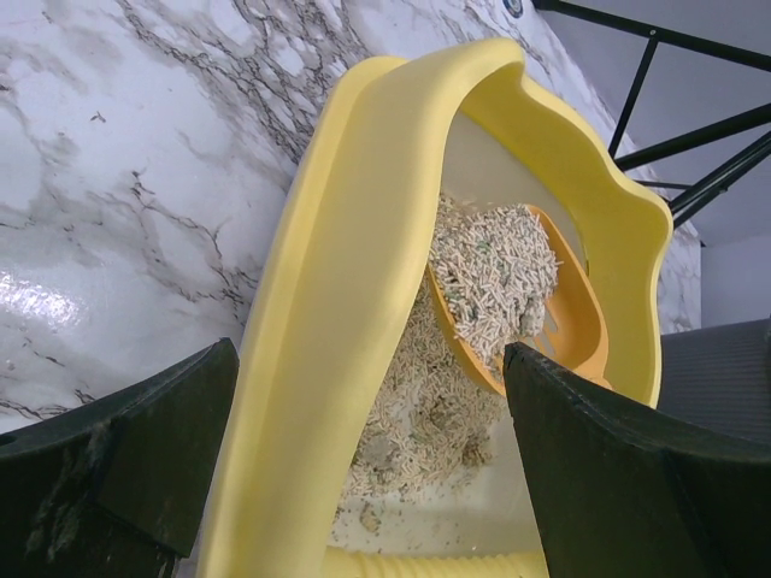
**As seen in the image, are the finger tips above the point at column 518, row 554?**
yes

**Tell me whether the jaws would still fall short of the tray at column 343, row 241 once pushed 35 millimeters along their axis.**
yes

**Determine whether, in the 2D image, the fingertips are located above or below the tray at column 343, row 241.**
below

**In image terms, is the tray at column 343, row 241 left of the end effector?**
yes

